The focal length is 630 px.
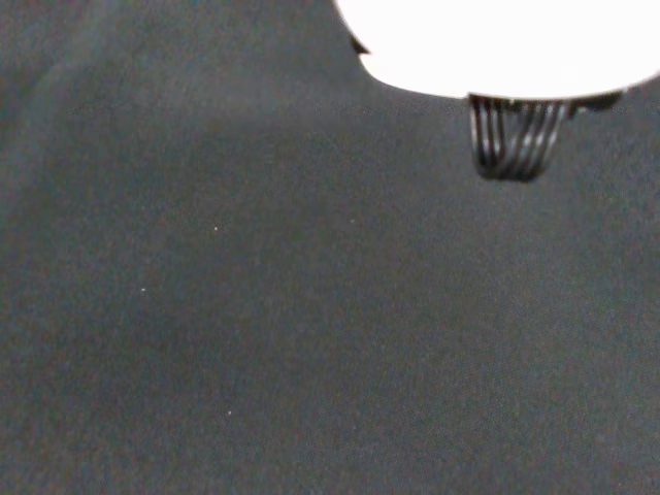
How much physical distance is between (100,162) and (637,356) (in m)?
0.176

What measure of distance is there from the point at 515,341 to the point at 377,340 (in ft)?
0.136

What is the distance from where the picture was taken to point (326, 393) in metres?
0.183

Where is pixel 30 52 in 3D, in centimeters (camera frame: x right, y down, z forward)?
(-10.1, -6.6, 21.3)

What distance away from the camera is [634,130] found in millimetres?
215

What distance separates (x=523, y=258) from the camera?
0.199m

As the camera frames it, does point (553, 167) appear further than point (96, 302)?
Yes

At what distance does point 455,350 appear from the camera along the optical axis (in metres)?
0.189

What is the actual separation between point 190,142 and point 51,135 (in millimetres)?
44

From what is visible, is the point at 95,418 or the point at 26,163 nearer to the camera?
the point at 95,418

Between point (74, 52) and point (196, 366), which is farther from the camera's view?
point (74, 52)

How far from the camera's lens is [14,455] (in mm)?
173

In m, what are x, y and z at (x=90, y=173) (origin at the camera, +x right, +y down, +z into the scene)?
(-0.077, -0.024, 0.201)

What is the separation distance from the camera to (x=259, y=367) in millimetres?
184

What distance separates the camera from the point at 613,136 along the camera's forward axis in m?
0.214

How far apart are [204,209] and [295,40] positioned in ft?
0.227

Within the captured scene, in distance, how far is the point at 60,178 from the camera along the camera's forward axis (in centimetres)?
20.0

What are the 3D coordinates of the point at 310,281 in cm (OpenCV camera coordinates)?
(-0.7, 1.0, 19.3)

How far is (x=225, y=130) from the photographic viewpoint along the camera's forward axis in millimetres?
208

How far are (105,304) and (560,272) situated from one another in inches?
5.48
